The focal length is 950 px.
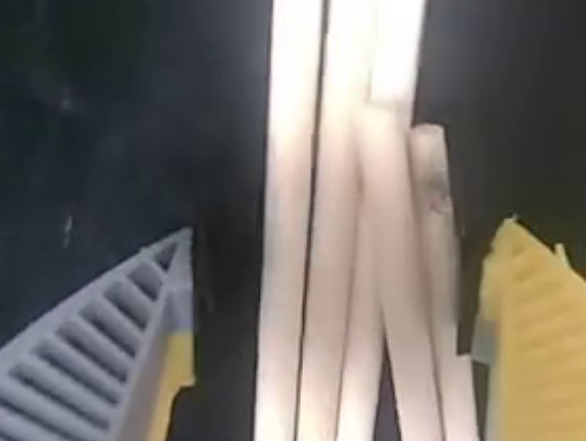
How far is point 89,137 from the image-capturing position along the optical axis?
5.10 inches

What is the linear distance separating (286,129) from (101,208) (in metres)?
0.03

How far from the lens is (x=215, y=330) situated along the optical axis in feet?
0.47

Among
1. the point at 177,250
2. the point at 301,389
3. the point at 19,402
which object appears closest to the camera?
the point at 19,402

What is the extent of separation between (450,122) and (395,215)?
0.60 inches

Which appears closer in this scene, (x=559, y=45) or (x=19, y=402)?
(x=19, y=402)

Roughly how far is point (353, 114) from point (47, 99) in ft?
0.14

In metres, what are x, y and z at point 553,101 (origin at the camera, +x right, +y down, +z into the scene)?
(0.037, -0.017, 0.131)

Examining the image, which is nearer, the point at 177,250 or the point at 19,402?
the point at 19,402

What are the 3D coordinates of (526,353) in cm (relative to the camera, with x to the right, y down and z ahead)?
(2.5, 1.4, 10.4)

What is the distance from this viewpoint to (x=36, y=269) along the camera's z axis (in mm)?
137

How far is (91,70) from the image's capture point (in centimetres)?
12.6

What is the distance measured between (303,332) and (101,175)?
0.04 m

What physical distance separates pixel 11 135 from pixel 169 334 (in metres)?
0.04

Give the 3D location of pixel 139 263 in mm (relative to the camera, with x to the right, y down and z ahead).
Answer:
(-19, 5, 117)

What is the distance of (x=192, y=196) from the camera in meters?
0.13

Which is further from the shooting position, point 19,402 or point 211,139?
point 211,139

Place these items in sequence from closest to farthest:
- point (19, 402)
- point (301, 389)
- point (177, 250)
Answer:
point (19, 402) → point (177, 250) → point (301, 389)

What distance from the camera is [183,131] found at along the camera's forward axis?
130 mm

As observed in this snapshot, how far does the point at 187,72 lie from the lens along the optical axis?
127 mm

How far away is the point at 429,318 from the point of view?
0.14 meters

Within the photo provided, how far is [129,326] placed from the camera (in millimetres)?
108

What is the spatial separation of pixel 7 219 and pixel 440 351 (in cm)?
6.6
